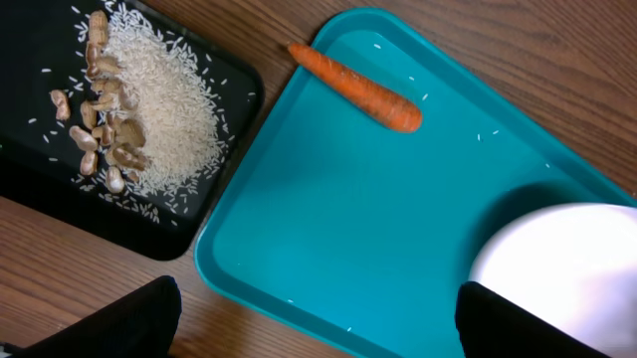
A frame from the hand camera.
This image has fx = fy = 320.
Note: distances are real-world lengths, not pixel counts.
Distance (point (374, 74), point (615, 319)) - 375mm
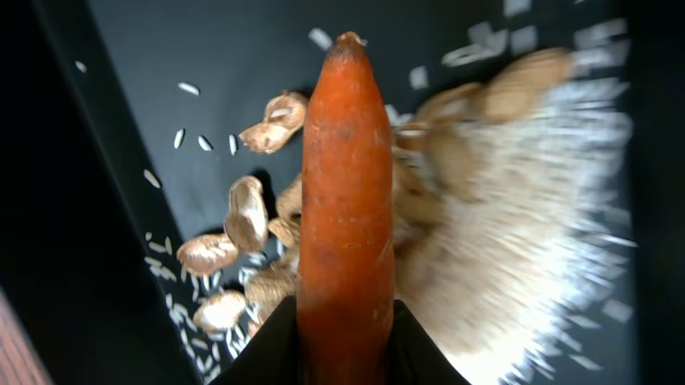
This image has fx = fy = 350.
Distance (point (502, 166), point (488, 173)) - 5mm
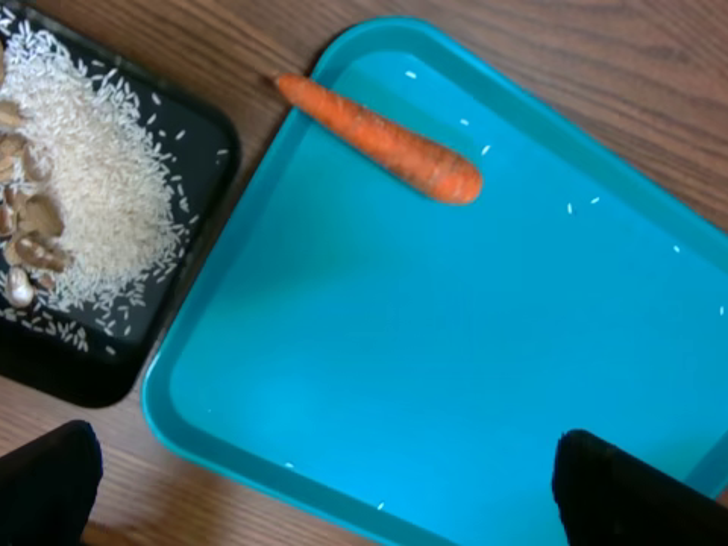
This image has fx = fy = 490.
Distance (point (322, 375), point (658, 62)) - 284mm
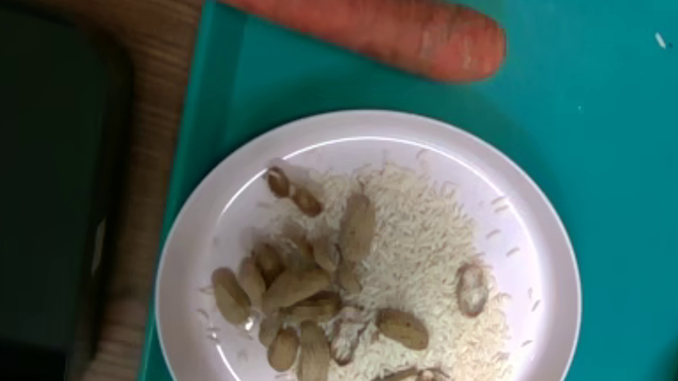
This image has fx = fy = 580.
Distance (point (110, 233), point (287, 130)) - 95mm
